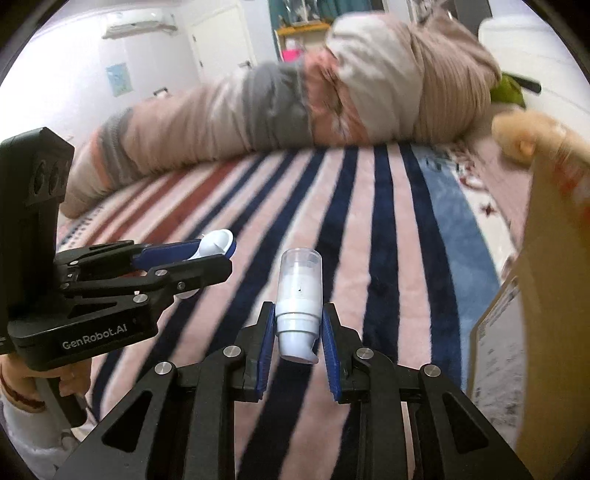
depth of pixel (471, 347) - 14.1 centimetres
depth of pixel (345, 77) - 34.1 centimetres
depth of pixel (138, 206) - 46.8 centimetres
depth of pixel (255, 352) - 7.9 centimetres
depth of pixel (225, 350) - 7.8 centimetres
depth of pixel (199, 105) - 43.7 centimetres
